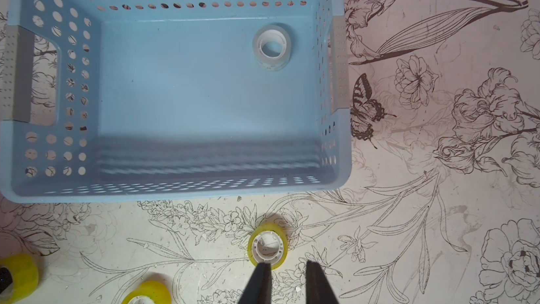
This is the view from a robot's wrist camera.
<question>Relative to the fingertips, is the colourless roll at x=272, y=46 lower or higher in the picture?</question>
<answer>higher</answer>
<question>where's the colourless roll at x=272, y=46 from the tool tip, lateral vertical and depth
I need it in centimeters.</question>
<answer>left: 2.3, up: 7.4, forward: 24.1</answer>
